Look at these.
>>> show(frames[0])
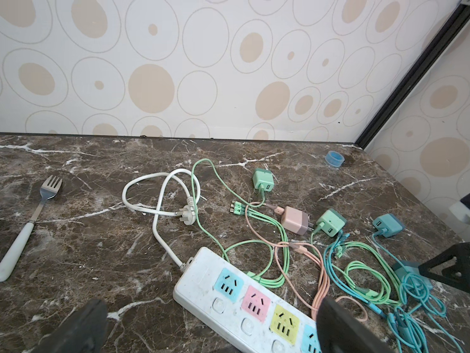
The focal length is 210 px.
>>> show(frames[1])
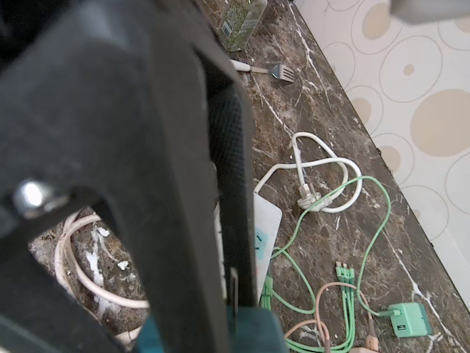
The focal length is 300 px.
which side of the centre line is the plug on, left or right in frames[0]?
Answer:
right
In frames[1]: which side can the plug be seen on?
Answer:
right
